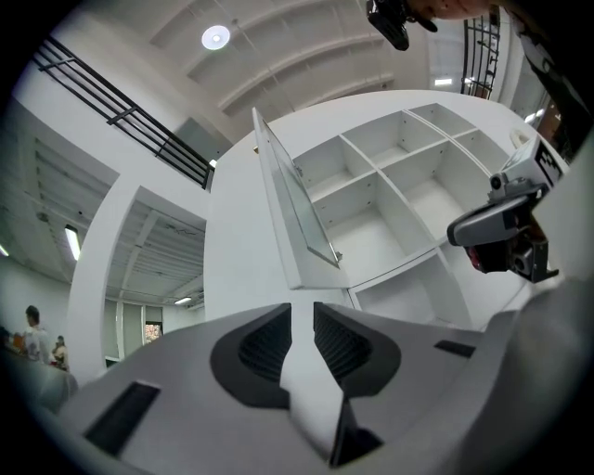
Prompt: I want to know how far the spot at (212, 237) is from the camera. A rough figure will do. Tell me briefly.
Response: About 1177 mm.

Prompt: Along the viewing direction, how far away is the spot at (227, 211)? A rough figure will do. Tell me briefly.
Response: It's about 1196 mm away.

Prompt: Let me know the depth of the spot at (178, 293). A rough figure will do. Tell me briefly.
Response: Its depth is about 3128 mm.

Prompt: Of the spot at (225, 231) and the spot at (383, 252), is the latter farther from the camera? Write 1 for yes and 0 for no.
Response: 0

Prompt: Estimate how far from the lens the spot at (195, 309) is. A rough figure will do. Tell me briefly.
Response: Roughly 4020 mm.

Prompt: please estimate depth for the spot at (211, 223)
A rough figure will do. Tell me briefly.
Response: The spot at (211, 223) sits about 1278 mm away.

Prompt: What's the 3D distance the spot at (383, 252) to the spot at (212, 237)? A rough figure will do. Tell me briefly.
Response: They're about 1334 mm apart.

